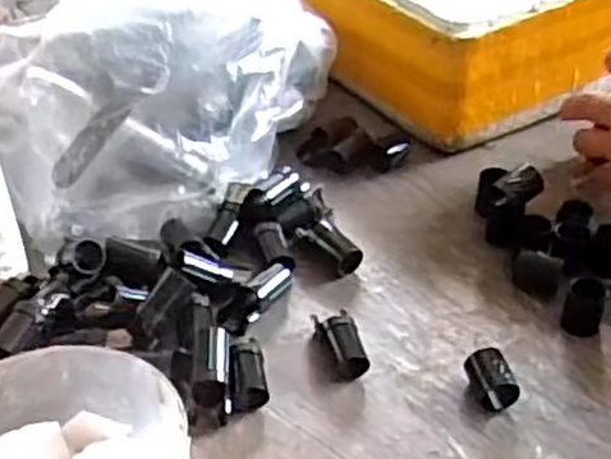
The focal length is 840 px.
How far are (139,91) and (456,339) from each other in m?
0.245

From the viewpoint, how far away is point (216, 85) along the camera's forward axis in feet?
1.790

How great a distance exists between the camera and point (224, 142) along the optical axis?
557mm

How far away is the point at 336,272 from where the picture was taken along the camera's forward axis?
0.536 metres

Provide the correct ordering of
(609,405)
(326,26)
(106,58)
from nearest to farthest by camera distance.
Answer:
(609,405) → (106,58) → (326,26)

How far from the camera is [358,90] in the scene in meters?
0.676

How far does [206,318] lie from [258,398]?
0.067 meters

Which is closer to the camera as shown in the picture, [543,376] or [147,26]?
[543,376]

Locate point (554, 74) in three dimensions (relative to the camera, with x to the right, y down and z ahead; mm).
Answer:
(189, -116, 657)

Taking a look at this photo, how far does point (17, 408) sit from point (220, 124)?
0.241 metres

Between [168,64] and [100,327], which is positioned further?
[168,64]

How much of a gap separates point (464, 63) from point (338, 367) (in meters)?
0.247

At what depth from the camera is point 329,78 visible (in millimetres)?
679

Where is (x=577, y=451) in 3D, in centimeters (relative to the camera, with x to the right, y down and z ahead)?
(14.0, 11.5, 42.3)

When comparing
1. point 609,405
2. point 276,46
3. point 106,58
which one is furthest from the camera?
point 276,46

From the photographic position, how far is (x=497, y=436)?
0.433 meters

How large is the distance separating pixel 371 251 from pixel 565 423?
0.574ft

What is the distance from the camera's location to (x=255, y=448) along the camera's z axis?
42.9cm

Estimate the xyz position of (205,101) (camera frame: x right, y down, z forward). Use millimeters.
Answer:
(-64, -80, 545)

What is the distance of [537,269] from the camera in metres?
0.517

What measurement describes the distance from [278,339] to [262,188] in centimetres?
11.5

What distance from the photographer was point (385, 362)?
1.564 ft

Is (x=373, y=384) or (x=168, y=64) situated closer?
(x=373, y=384)
